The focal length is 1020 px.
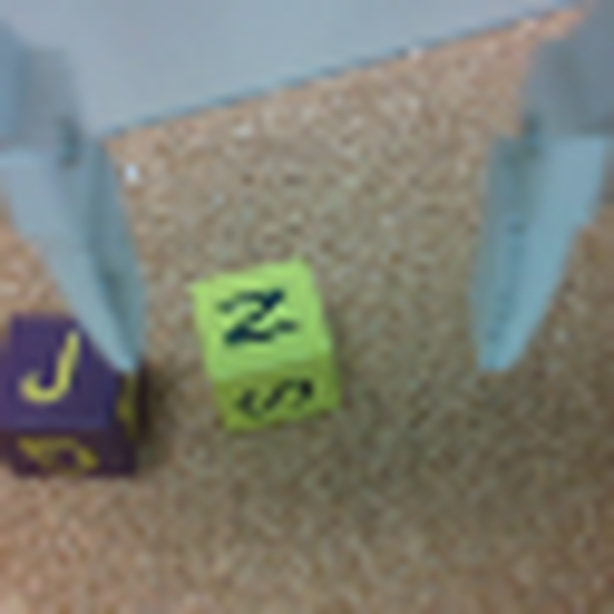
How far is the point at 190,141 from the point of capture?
37.3cm

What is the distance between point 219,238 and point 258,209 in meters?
0.02

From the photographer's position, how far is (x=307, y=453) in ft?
0.99

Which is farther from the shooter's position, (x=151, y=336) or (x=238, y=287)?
(x=151, y=336)

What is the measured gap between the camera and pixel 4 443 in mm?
282

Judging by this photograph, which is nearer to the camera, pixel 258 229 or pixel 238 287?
pixel 238 287

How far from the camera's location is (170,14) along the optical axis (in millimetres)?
392

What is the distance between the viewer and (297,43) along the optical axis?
387 mm

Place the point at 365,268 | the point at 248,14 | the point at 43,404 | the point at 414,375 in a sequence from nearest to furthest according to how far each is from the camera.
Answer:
the point at 43,404
the point at 414,375
the point at 365,268
the point at 248,14

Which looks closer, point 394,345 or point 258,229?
point 394,345

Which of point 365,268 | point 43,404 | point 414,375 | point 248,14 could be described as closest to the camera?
point 43,404

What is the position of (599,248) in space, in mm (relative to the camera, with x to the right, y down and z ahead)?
(96, -19, 333)

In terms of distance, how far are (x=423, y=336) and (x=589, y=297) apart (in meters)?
0.05

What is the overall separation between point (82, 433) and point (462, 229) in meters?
0.14

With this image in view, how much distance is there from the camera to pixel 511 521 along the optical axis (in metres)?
0.28

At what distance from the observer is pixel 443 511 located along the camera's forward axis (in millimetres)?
288

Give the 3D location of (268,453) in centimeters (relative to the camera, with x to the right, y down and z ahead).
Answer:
(-1.1, 4.3, 30.2)

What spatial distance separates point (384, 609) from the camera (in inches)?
10.79

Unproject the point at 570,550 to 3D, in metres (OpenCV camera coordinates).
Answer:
(0.072, 0.067, 0.278)

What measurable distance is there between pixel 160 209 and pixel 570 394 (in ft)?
0.50

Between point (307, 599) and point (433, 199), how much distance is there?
14.4cm

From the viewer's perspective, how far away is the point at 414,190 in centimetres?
35.3

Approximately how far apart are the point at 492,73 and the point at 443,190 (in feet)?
0.19
